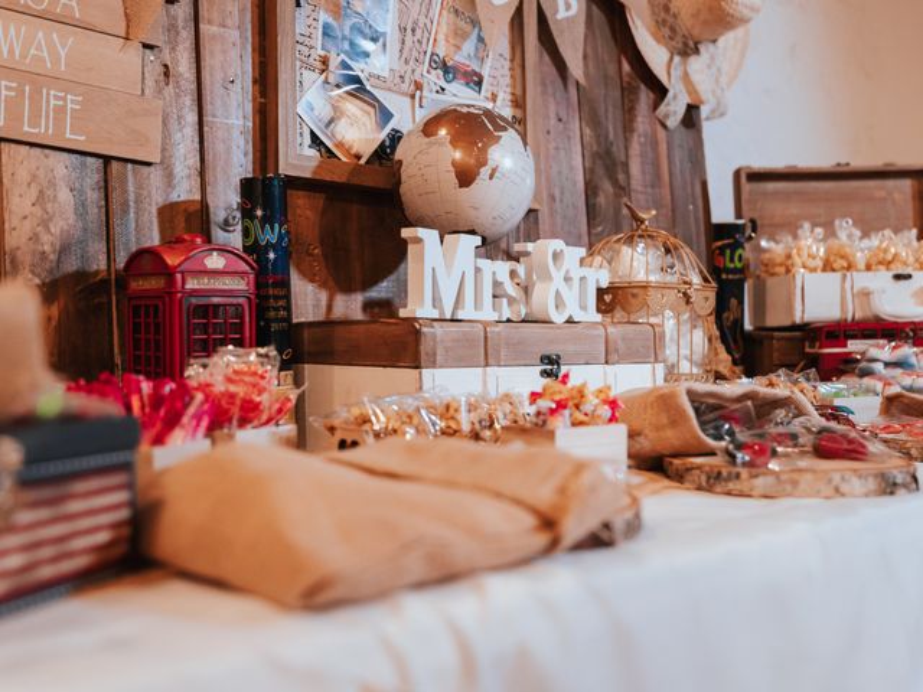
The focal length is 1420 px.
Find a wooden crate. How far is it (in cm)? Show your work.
Location: (465, 359)
Edge pixels: (294, 368), (661, 351)
Size in pixels = sqrt((661 - 294)^2 + (368 - 351)^2) = 367 px
Real size ≈ 37.8 cm
Depth = focal length * real size / size in pixels = 1420 * 37.8 / 367 = 146.3 cm
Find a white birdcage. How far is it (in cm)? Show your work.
Location: (661, 293)
Edge pixels: (625, 202), (713, 378)
Size in pixels = sqrt((713 - 625)^2 + (378 - 202)^2) = 197 px
Real size ≈ 23.9 cm
Depth = focal length * real size / size in pixels = 1420 * 23.9 / 197 = 172.3 cm
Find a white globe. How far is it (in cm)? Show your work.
Location: (465, 172)
Edge pixels: (398, 147), (531, 198)
Size in pixels = sqrt((531 - 398)^2 + (198 - 147)^2) = 142 px
Real size ≈ 15.3 cm
Depth = focal length * real size / size in pixels = 1420 * 15.3 / 142 = 153.0 cm
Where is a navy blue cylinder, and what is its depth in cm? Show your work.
Location: (270, 258)
Edge pixels: (261, 178), (283, 369)
Size in pixels = sqrt((283 - 261)^2 + (369 - 178)^2) = 192 px
Real size ≈ 20.3 cm
Depth = focal length * real size / size in pixels = 1420 * 20.3 / 192 = 150.1 cm
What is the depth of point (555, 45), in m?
1.904
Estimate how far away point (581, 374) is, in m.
1.527
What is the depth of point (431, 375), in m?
1.390
